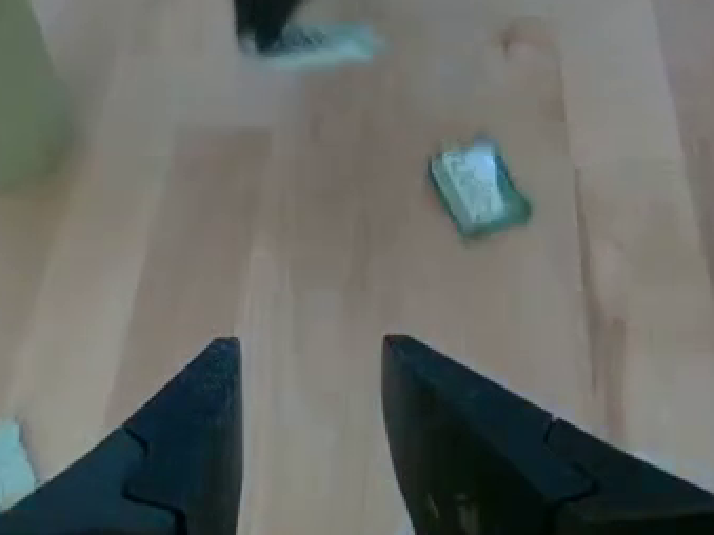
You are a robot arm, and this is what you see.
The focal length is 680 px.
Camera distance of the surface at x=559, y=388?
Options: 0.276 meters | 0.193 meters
0.276 meters
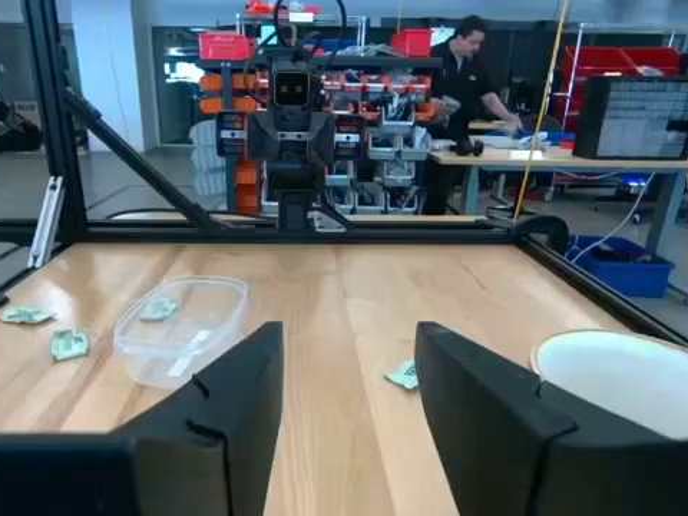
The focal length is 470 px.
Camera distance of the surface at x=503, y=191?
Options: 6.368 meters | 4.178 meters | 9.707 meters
4.178 meters
